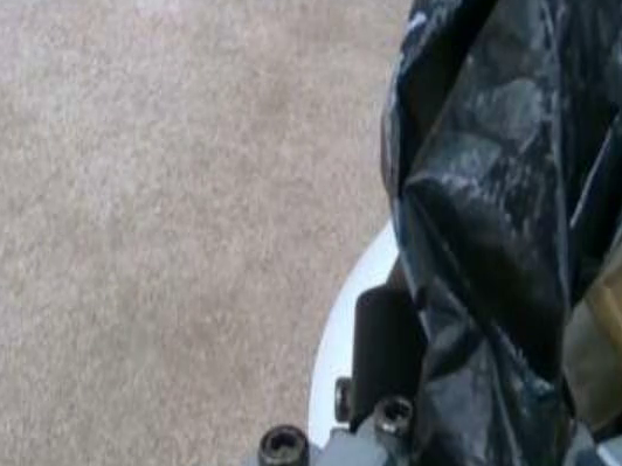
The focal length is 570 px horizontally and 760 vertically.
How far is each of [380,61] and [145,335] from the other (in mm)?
426

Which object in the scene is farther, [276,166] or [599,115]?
[276,166]

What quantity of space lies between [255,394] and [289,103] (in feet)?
1.00

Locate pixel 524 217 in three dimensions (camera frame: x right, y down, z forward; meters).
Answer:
(0.035, -0.002, 0.090)

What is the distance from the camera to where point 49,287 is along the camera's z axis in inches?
21.89

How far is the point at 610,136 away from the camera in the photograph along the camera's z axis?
9.6cm

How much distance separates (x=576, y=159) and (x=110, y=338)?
503 mm

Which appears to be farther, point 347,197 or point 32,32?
point 32,32

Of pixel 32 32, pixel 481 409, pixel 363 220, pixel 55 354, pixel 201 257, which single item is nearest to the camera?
pixel 481 409

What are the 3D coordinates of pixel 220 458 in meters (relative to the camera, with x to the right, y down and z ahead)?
(-0.076, 0.145, 0.492)

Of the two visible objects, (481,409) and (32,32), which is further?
(32,32)

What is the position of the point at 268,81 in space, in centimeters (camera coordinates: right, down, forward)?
(-5.0, -14.1, 73.7)

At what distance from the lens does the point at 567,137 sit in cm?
9.4

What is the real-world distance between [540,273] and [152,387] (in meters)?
0.47

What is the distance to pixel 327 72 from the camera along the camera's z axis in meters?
0.76

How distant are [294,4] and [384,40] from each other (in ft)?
0.43

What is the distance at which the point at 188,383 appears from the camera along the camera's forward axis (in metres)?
0.52

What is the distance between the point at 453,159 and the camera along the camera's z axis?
0.319ft

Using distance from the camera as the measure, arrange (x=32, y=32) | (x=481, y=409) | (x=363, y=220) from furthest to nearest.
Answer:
(x=32, y=32)
(x=363, y=220)
(x=481, y=409)

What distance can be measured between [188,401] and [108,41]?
380 millimetres

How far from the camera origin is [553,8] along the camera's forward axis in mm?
95

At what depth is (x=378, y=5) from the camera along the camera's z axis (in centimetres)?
85.1

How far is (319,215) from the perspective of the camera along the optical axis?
0.64 meters
